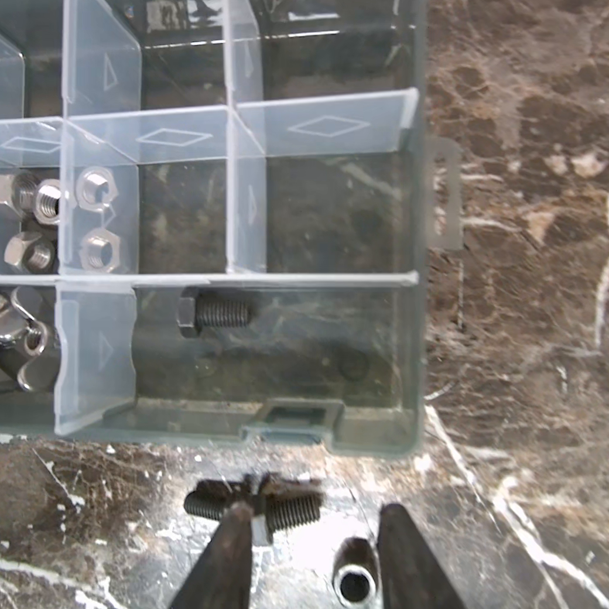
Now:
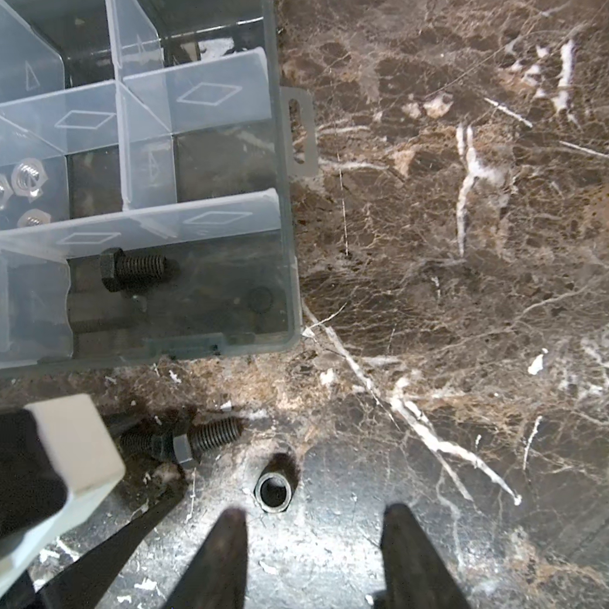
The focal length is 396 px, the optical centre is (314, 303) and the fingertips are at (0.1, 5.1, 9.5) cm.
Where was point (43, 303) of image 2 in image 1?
[110, 346]
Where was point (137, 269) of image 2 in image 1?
[219, 319]
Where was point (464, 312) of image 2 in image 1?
[591, 413]
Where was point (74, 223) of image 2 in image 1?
[166, 278]
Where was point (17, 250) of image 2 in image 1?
[89, 290]
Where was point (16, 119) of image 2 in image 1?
[94, 130]
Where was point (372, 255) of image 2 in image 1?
[490, 331]
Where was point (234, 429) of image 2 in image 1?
[313, 509]
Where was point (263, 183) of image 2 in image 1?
[370, 232]
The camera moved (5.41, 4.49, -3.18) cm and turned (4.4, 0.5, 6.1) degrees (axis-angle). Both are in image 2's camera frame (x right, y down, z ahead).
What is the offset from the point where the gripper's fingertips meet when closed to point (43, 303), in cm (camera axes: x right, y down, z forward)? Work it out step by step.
Match in image 1: (110, 346)
Lens distortion: small
Without the rotation = (110, 346) rotated by (-4.4, -0.5, -6.1) degrees = (110, 399)
Shift in y = 399 - 303 = 96 px
Pixels from centre = 399 - 303 = 96 px
Depth = (focal length · move down - pixels from centre · move ahead) / shift = (396 · 4.49 - 96 · (-3.18)) / 96 = (1778.04 - (-305.28)) / 96 = 2083.32 / 96 = 21.7 cm
Right of the camera = (x - centre x) · depth / focal length = (43 - 314) · 21.7 / 396 = -14.9 cm
Down from the camera = (y - centre y) · depth / focal length = (303 - 303) · 21.7 / 396 = 0.0 cm
From the fingertips = (right, down, depth) - fingertips = (-14.9, 0.0, 21.7) - (0.1, 5.1, 9.5) = (-15.0, -5.1, 12.2) cm
If I closed now, would that point be between the fingertips? no
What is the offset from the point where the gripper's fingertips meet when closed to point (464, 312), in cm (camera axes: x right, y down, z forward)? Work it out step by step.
Match in image 1: (591, 413)
Lens distortion: small
Without the rotation = (591, 413) rotated by (-4.4, -0.5, -6.1) degrees = (604, 415)
Shift in x = 604 - 464 = 140 px
Pixels from centre = 604 - 314 = 290 px
Depth = (focal length · move right - pixels from centre · move ahead) / shift = (396 · 5.41 - 290 · (-3.18)) / 140 = (2142.36 - (-922.2)) / 140 = 3064.56 / 140 = 21.9 cm
Right of the camera = (x - centre x) · depth / focal length = (464 - 314) · 21.9 / 396 = 8.3 cm
Down from the camera = (y - centre y) · depth / focal length = (312 - 303) · 21.9 / 396 = 0.5 cm
From the fingertips = (right, down, depth) - fingertips = (8.3, 0.5, 21.9) - (0.1, 5.1, 9.5) = (8.2, -4.6, 12.4) cm
If I closed now, would that point be between the fingertips? no
